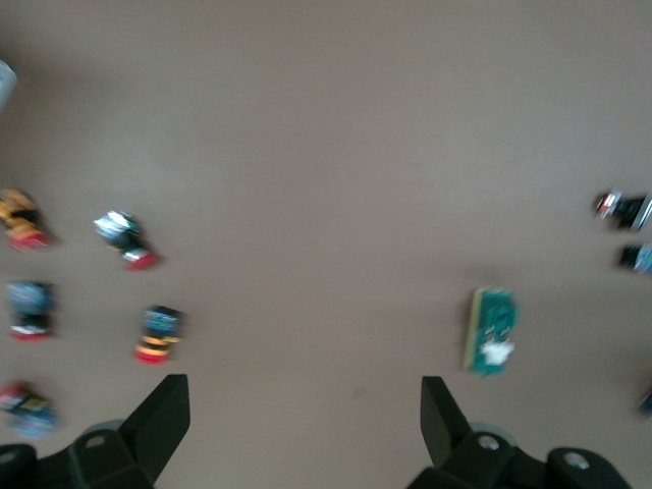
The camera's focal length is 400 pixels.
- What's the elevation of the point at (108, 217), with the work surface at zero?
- It's 2.3 cm up.
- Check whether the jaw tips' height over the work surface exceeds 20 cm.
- Yep
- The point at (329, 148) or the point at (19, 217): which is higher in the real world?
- It's the point at (19, 217).
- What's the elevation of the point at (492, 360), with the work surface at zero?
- Its height is 4.4 cm.
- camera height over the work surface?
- The camera is at 56.6 cm.
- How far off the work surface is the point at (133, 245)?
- Its height is 2.0 cm.
